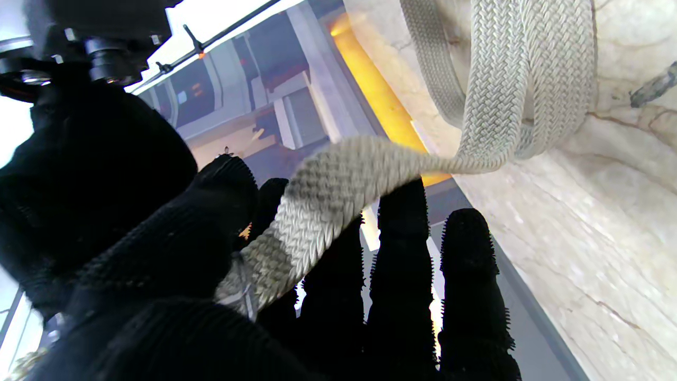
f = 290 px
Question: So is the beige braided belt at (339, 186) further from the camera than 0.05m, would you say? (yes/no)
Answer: yes

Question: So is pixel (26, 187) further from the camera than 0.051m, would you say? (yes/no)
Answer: yes

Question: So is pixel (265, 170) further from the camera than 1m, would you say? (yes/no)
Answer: no

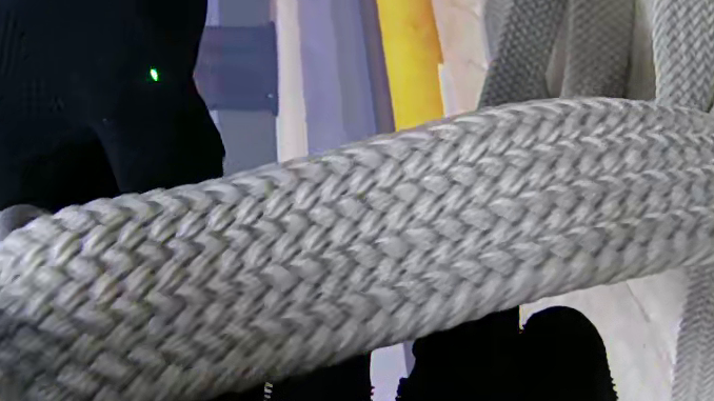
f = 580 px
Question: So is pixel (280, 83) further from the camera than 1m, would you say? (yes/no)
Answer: no

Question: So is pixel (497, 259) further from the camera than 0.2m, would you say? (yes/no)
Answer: no

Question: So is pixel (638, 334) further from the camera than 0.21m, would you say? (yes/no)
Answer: yes

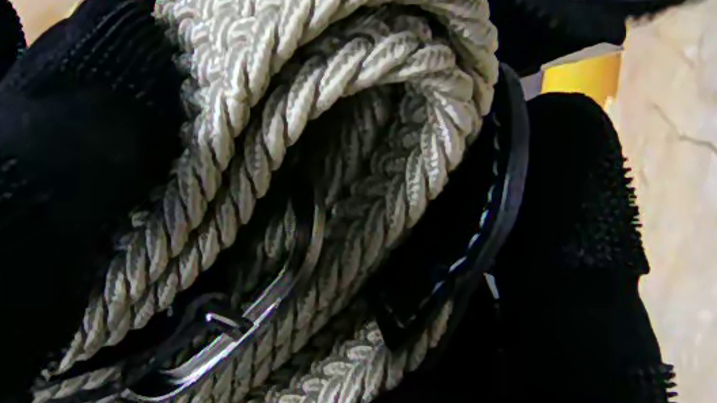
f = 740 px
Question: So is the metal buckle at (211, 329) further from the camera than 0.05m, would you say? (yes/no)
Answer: yes

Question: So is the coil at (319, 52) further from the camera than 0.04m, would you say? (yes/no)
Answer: yes

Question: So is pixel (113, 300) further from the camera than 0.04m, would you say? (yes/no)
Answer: yes

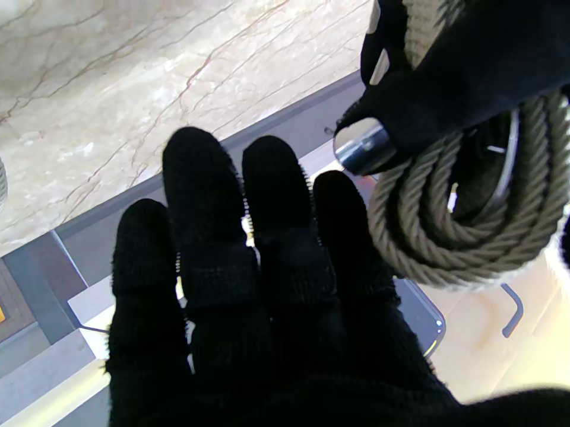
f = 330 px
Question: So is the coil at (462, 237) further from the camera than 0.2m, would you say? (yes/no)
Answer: no

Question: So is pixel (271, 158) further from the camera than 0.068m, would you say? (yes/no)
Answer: yes

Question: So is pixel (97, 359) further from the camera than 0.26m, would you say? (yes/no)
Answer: yes

